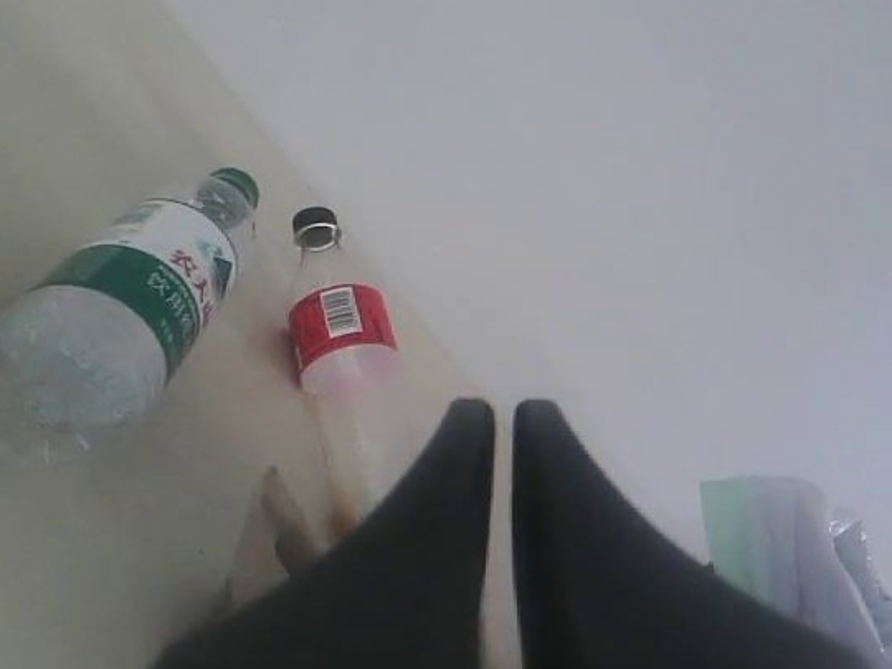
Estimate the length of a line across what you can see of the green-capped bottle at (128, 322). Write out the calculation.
Actual size ≈ 6.3 cm
Edge pixels: (72, 253), (172, 376)
Size in pixels = √((172 - 72)² + (376 - 253)²) = 159 px
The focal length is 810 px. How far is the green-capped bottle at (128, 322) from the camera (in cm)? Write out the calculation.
Distance from the camera = focal length × actual size / size in pixels = 810 × 6.3 / 159 = 32.1 cm
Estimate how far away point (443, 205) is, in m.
0.700
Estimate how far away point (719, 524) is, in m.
0.432
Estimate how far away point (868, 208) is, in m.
0.662
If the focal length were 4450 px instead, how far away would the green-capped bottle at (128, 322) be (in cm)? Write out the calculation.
Distance from the camera = focal length × actual size / size in pixels = 4450 × 6.3 / 159 = 176.3 cm
